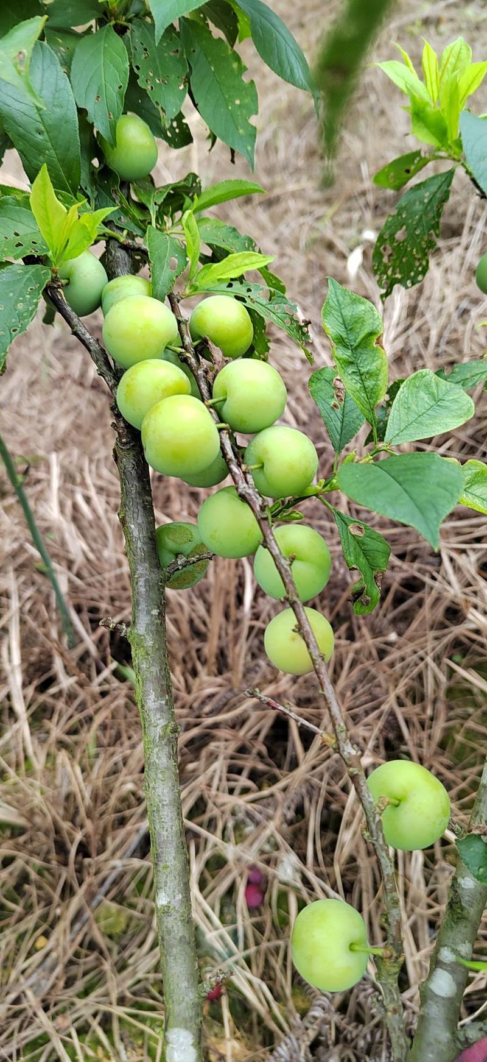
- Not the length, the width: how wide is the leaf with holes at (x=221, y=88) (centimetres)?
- ~3.1 centimeters
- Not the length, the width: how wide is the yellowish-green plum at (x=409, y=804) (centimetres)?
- ~3.9 centimeters
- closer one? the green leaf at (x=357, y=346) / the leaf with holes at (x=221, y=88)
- The green leaf
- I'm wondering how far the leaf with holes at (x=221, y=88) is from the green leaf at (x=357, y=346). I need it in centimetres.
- ~19.1 centimeters
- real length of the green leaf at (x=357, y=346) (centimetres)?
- ~6.3 centimeters
